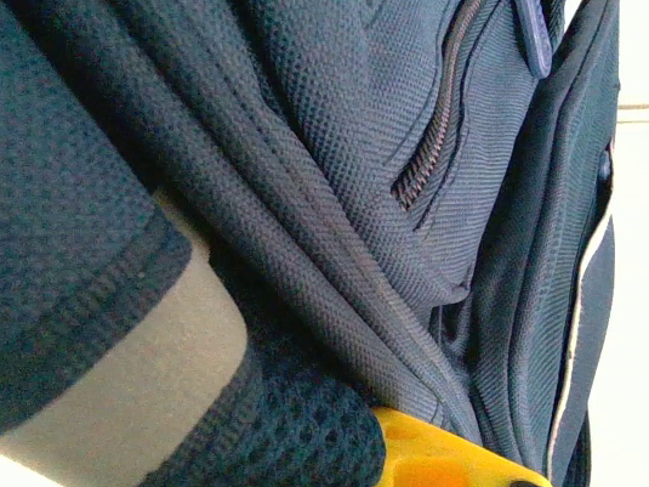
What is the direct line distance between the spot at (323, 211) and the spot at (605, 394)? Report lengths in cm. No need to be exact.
The distance from the spot at (323, 211) to the spot at (605, 394) is 63 centimeters.
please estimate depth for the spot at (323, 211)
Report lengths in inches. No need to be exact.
Measured from the camera, the spot at (323, 211) is 3 inches away.
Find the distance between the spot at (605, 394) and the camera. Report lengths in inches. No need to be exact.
The spot at (605, 394) sits 22 inches from the camera.
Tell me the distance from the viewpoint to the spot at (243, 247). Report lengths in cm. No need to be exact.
Looking through the camera, the spot at (243, 247) is about 7 centimeters away.
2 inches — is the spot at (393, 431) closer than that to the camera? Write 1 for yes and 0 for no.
0
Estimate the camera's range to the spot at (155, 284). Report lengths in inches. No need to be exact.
The estimated depth of the spot at (155, 284) from the camera is 2 inches.
